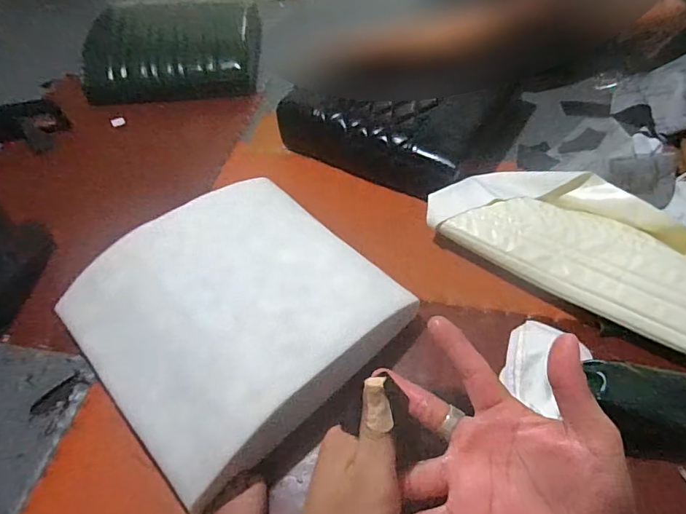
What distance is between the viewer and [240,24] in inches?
59.86

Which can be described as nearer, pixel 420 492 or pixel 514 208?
pixel 420 492

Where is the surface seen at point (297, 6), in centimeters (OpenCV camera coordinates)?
(-18.4, -106.0, 197.0)

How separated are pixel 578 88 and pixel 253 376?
1336 mm

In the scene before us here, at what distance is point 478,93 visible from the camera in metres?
1.222

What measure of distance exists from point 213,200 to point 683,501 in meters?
1.086

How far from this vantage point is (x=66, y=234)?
43.31 inches

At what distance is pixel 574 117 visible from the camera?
1.318m

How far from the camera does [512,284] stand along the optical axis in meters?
0.972

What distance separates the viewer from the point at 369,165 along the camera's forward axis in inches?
47.29

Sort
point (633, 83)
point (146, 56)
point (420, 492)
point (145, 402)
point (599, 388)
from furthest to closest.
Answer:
point (146, 56) → point (633, 83) → point (145, 402) → point (599, 388) → point (420, 492)

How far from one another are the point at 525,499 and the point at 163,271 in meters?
0.800

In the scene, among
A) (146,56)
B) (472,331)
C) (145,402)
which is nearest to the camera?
(145,402)

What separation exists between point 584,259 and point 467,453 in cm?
72.7

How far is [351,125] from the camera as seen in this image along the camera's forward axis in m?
1.163

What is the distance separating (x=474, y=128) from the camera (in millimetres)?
1218

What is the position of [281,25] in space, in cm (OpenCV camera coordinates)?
(-24.2, -94.0, 190.2)

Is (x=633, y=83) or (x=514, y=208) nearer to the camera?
(x=514, y=208)

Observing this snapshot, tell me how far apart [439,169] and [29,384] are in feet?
3.121

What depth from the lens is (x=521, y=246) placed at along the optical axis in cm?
93.4

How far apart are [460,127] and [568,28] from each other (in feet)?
2.090

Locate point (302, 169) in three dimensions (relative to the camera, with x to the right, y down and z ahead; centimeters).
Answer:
(-10.5, -24.0, 127.1)

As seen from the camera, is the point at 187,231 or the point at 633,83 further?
the point at 633,83
